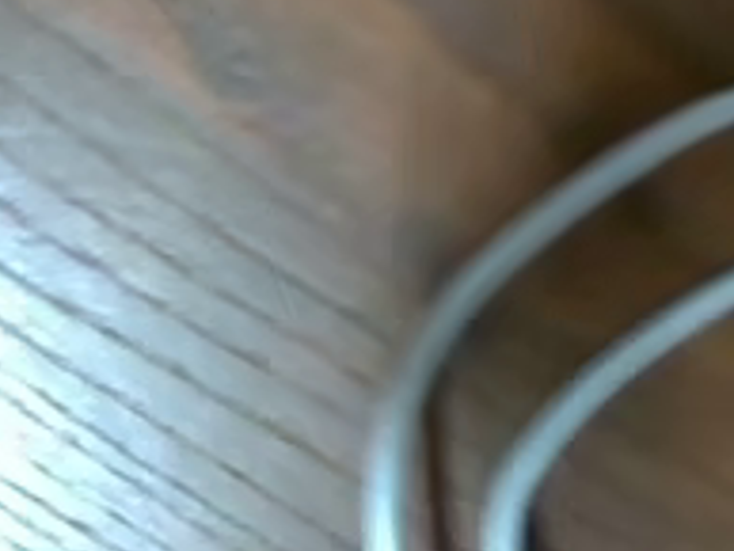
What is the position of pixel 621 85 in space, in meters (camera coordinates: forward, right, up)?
(0.132, 0.028, 0.021)

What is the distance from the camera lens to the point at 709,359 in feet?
0.450

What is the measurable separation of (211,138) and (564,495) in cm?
5.7

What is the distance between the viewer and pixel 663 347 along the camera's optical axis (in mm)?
137

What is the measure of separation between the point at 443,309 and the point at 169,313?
0.101 feet

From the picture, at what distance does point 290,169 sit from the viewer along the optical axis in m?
0.137

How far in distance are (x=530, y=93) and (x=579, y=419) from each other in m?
0.038

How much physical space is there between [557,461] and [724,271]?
0.029 m

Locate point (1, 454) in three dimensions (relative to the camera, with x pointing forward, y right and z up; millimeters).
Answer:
(147, -42, -21)

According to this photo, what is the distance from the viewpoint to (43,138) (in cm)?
13.9

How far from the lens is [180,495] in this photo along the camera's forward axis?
146mm

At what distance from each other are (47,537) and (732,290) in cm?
8.4

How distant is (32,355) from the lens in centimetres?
14.5

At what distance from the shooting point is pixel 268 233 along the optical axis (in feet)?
0.456

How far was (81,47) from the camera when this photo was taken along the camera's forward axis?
0.137 metres

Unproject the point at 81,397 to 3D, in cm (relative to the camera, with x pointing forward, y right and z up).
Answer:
(14.5, -3.2, -1.4)

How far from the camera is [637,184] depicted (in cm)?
13.4
